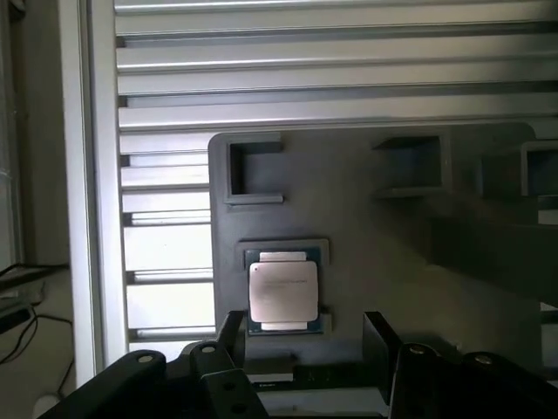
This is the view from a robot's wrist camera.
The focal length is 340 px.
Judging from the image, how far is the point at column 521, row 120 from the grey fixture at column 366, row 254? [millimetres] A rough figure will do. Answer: Measured point to point, the point at column 521, row 120 and the grey fixture at column 366, row 254 are 139 mm apart.
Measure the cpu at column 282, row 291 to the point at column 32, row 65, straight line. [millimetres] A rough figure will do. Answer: The vector from the cpu at column 282, row 291 to the point at column 32, row 65 has a length of 1225 mm.
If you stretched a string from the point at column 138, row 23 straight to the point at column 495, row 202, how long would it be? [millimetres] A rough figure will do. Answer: Going straight from the point at column 138, row 23 to the point at column 495, row 202 covers 264 mm.
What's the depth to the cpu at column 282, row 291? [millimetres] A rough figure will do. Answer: Seen from the camera, the cpu at column 282, row 291 lies at a depth of 208 mm.
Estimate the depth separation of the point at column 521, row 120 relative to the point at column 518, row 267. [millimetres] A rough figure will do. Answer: The extra depth of the point at column 521, row 120 over the point at column 518, row 267 is 90 mm.
